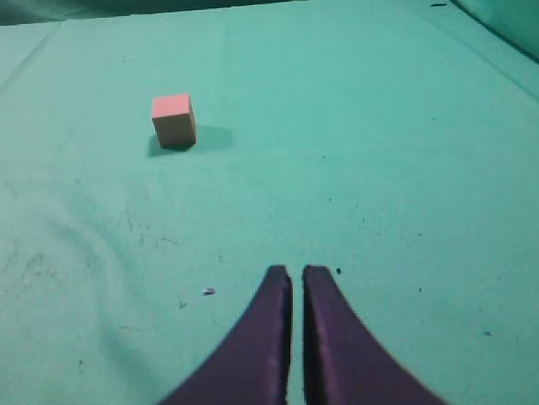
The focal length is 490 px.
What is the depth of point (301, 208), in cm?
33.6
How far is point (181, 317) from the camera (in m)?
0.274
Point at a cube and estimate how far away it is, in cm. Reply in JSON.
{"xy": [172, 115], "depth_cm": 39.4}
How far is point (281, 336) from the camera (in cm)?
8.4
